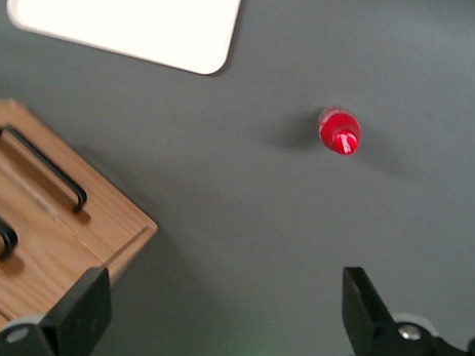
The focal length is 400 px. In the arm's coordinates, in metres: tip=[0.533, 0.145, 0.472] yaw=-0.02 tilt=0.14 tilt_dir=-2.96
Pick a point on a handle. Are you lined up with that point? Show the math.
Handle: pixel (8, 235)
Going straight down, the gripper lands at: (284, 123)
Gap right in the picture ≈ -0.277 m
Gap up in the picture ≈ -0.084 m
Picture right, in the arm's axes = (cos(yaw), sin(yaw)) = (cos(-0.02), sin(-0.02)) = (1.000, -0.020)
Picture up, in the arm's axes = (-sin(yaw), cos(yaw)) = (0.020, 1.000)
Move = gap right × picture right + gap up × picture up = -0.277 × (1.000, -0.020) + (-0.084) × (0.020, 1.000) = (-0.279, -0.078) m
New position = tip + move = (0.533, 0.145) + (-0.279, -0.078) = (0.254, 0.067) m
Length of the move = √((-0.279)² + (-0.078)²) = 0.290 m
Lined up (within 0.02 m)? 0.290 ≥ 0.02, so no
